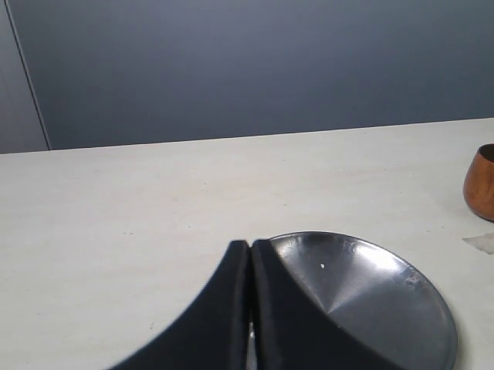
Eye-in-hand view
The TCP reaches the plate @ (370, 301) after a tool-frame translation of 0.111 m to the right, 0.163 m down and 0.181 m forward.
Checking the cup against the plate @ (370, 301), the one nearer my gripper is the plate.
